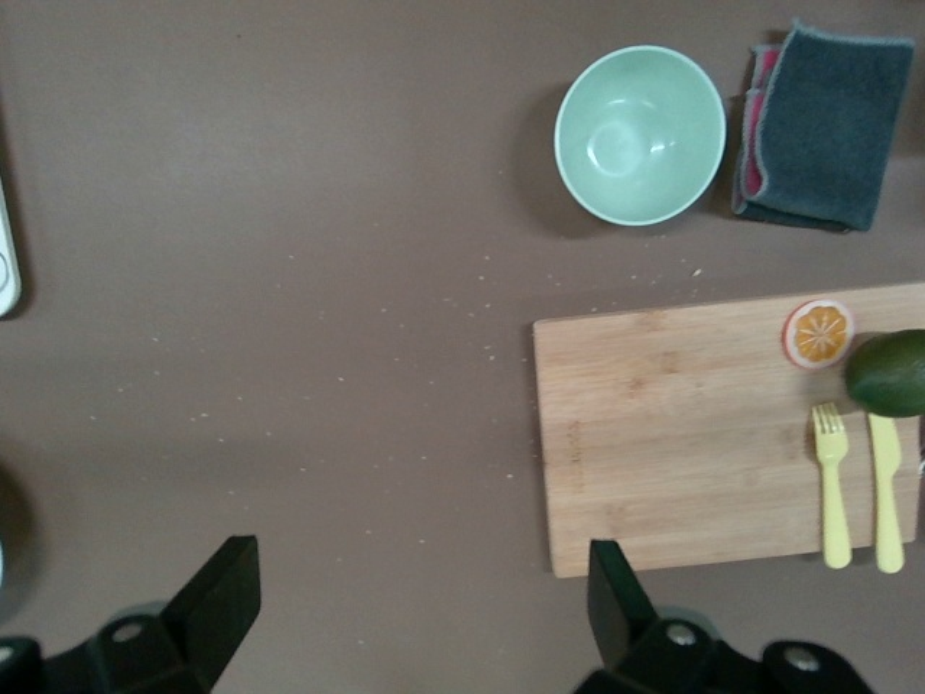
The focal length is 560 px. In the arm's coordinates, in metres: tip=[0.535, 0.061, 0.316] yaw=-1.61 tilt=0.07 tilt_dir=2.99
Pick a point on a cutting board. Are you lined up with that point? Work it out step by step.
Cutting board: pixel (680, 456)
Going straight down, the gripper lands at: (452, 349)
Offset right in the image ≈ 0.196 m
Offset up in the image ≈ -0.094 m
Image right, in the arm's axes = (cos(yaw), sin(yaw)) = (cos(-1.61), sin(-1.61)) = (-0.039, -0.999)
Image up, in the arm's axes = (-sin(yaw), cos(yaw)) = (0.999, -0.039)
Move = offset right · image right + offset up · image up = 0.196 · (-0.039, -0.999) + (-0.094) · (0.999, -0.039) = (-0.102, -0.192) m
Goal = tip + move = (0.535, 0.061) + (-0.102, -0.192) = (0.433, -0.131) m
Distance to move = √((-0.102)² + (-0.192)²) = 0.217 m
Lined up (within 0.02 m)? 0.217 ≥ 0.02, so no
